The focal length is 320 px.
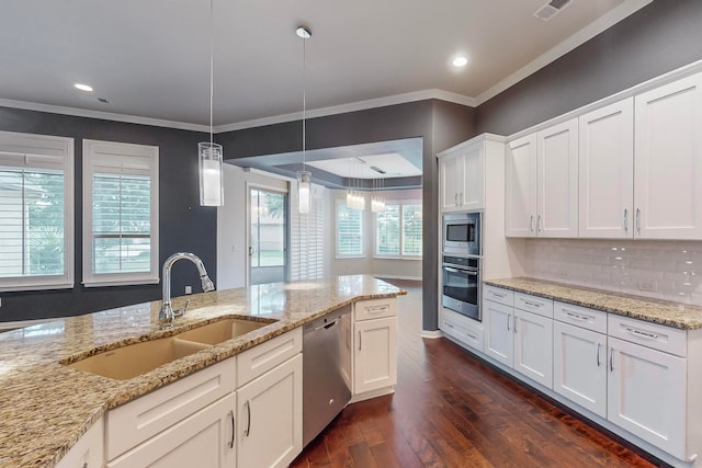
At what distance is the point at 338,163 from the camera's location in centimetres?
693

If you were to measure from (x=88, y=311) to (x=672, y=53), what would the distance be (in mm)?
6938

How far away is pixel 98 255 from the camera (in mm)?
4559

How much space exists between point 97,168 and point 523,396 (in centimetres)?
591

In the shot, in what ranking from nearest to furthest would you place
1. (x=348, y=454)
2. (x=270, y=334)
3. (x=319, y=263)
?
(x=270, y=334)
(x=348, y=454)
(x=319, y=263)

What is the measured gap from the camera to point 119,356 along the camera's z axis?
145 cm

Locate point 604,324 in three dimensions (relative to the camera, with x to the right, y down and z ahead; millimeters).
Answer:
(1676, 601, 2080)

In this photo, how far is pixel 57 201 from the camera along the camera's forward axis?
4.38 meters

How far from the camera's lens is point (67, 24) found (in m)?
2.69

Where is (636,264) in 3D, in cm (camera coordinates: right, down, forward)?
(219, 24, 242)

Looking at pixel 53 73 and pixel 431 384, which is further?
pixel 53 73

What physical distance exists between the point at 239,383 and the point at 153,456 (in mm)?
402

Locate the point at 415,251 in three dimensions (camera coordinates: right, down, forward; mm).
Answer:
(1795, 491, 8812)

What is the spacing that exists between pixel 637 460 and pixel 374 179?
7533 millimetres

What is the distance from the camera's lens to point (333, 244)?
877 centimetres

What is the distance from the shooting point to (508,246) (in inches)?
132

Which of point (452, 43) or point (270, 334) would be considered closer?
point (270, 334)

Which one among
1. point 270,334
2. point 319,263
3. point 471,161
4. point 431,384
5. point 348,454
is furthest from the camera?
point 319,263

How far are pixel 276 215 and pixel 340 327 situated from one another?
477 centimetres

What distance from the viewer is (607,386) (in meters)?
2.06

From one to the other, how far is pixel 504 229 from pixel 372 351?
194 cm

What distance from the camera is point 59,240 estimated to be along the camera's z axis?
438 cm
